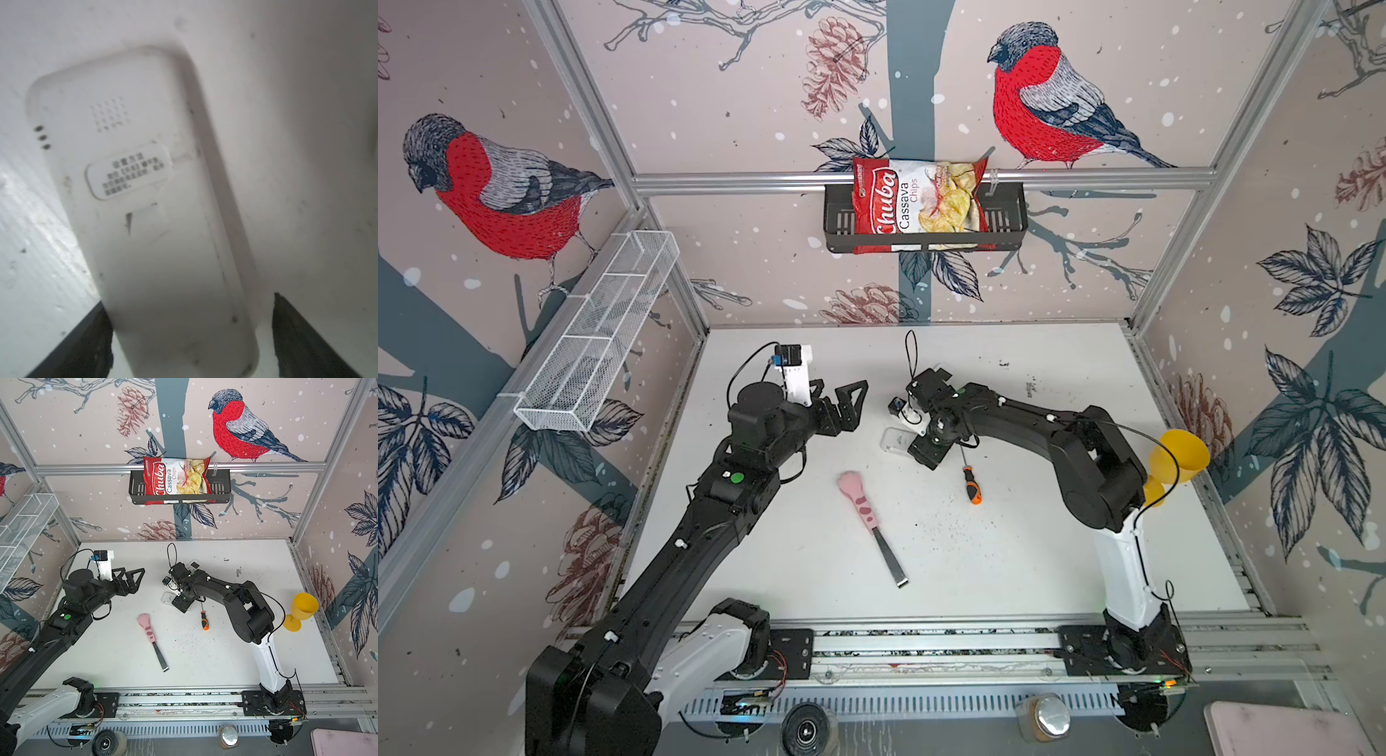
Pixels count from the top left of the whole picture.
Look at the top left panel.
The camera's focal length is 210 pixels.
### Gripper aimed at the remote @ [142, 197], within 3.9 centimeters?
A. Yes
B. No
B

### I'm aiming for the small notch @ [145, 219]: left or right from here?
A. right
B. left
B

